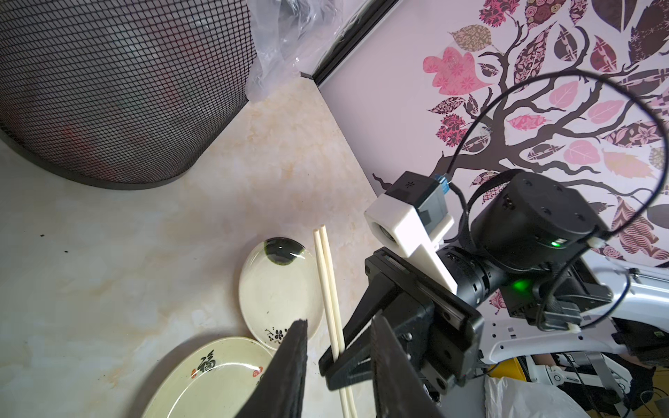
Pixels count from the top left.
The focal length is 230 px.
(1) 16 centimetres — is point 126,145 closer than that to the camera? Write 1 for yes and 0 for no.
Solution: 0
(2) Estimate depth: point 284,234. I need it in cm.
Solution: I'd say 41.3 centimetres.
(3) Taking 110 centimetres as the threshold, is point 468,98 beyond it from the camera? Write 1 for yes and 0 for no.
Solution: 0
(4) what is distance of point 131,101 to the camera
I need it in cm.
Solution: Looks like 17.4 centimetres.
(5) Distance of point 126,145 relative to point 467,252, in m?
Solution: Close to 0.327 metres.
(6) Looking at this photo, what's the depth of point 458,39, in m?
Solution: The camera is 0.647 metres from point 458,39.
